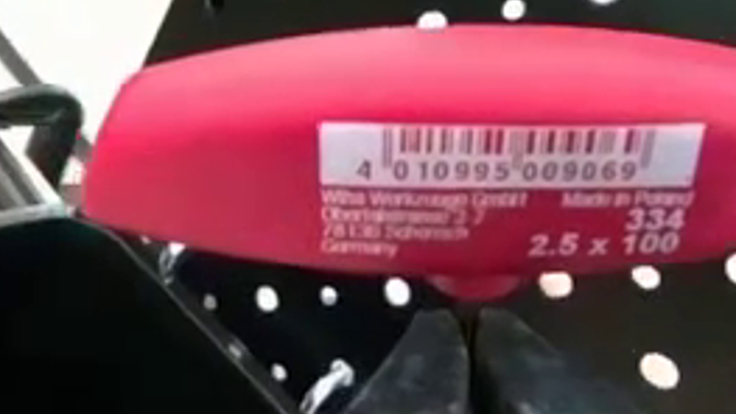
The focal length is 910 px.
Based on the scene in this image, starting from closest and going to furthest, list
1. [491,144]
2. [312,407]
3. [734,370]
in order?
[491,144]
[734,370]
[312,407]

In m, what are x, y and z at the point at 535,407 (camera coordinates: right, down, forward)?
(0.014, 0.017, 0.078)

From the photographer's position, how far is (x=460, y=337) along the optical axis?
9.7 centimetres

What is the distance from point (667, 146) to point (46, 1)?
2.60m

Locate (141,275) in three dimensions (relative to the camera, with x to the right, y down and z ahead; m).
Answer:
(-0.054, 0.016, 0.214)

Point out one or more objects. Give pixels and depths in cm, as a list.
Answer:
- black bin [1,379]: 21.8 cm

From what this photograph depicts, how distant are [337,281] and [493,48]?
12.5 cm

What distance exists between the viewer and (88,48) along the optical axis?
92.80 inches

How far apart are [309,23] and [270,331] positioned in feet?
0.24

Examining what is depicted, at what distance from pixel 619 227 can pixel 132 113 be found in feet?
0.16

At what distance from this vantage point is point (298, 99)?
0.08 m

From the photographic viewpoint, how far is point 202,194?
87 millimetres

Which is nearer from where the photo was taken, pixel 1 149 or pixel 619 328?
pixel 619 328

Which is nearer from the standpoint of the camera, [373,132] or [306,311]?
[373,132]

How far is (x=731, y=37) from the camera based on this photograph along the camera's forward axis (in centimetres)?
15.4

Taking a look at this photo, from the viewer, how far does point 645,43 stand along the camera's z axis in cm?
8.6

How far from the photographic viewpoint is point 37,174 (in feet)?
1.62

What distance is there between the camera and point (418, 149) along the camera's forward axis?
8.4 cm
